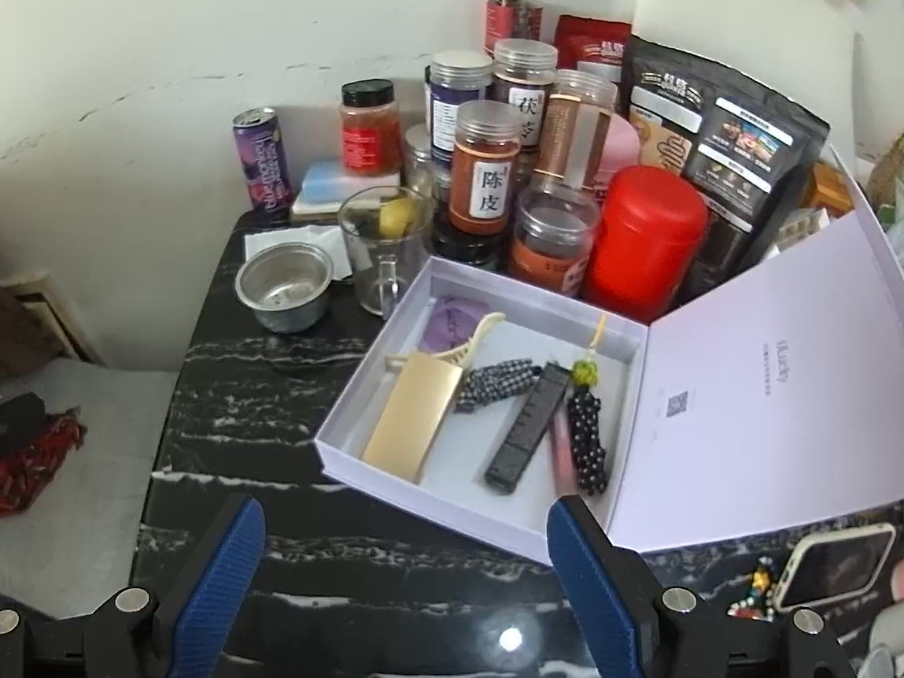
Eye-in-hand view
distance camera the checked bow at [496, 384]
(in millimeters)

approximately 411 millimeters

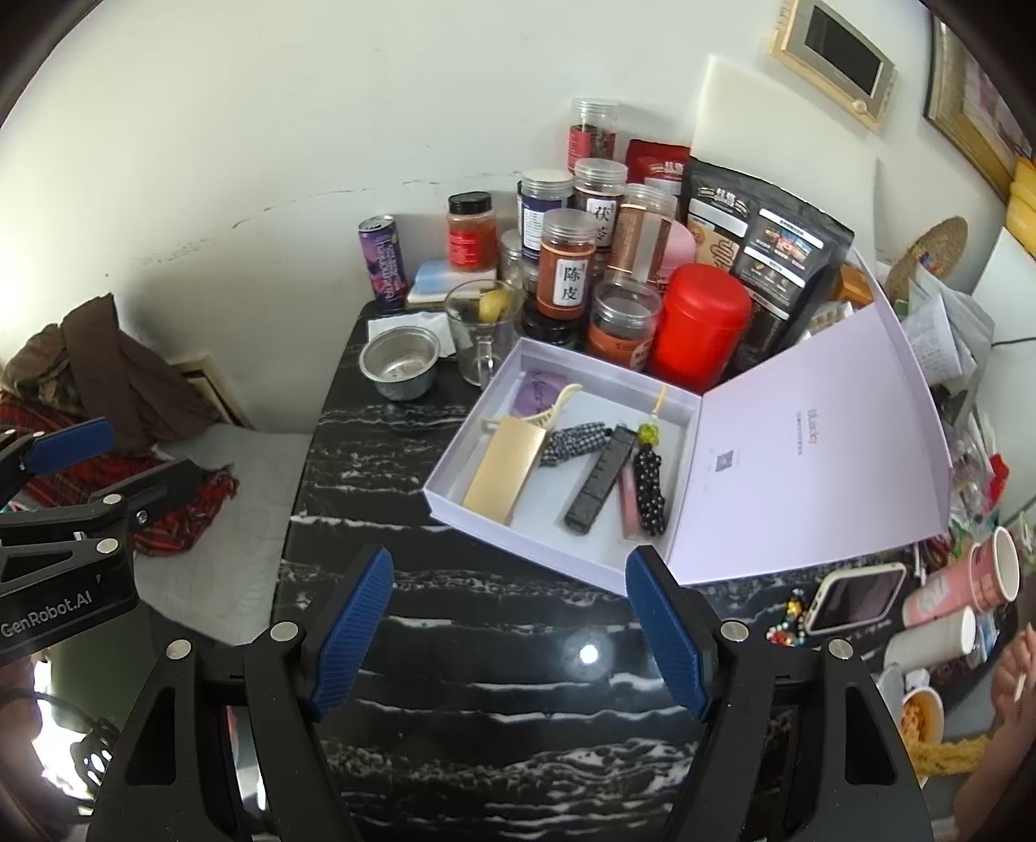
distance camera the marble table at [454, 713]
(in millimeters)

approximately 283 millimeters

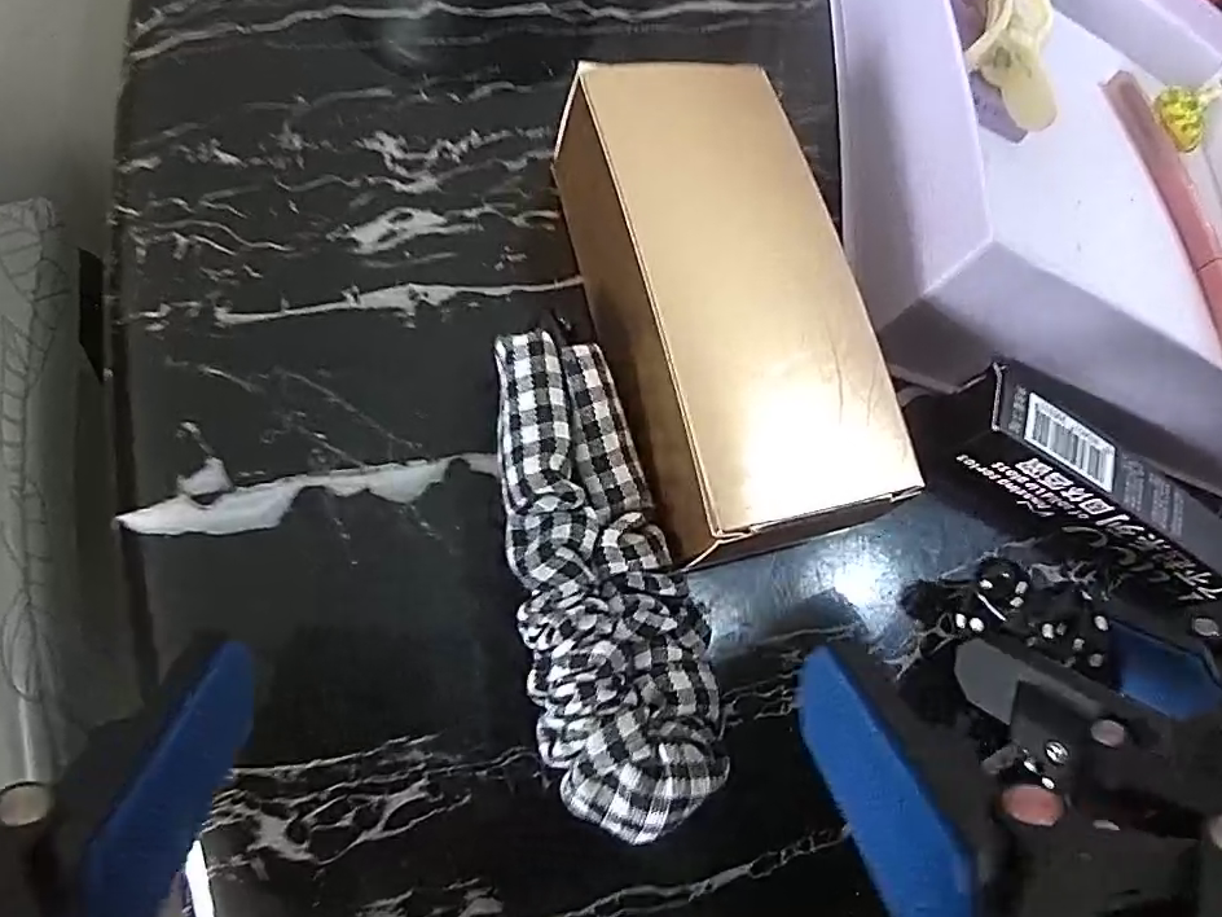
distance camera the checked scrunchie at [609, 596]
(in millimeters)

approximately 136 millimeters

